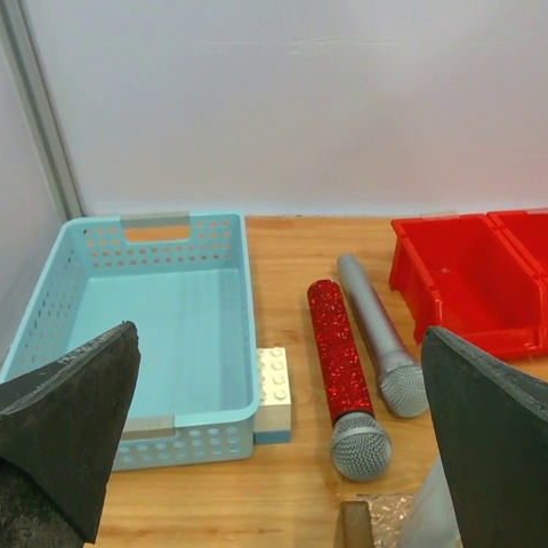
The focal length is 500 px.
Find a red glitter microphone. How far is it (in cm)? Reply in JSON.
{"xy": [359, 442], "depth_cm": 39.4}
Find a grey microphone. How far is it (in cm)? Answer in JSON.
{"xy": [395, 364], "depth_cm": 45.9}
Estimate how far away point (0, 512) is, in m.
0.08
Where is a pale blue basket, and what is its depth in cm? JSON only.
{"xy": [167, 284], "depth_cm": 60.9}
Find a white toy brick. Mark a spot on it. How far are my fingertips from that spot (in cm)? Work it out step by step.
Where the fingertips would meet: at (280, 336), depth ≈ 14.9 cm
White toy brick: at (274, 416), depth ≈ 41.9 cm
Ahead = object depth - fingertip depth = 41.9 - 14.9 = 27.0 cm
Right of the fingertips ≈ -0.8 cm
Down from the fingertips ≈ 9.9 cm
Straight-line distance = √(ahead² + right² + down²) = √(27.0² + (-0.8)² + 9.9²) = 28.8 cm
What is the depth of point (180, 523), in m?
0.39
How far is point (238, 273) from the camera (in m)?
0.62
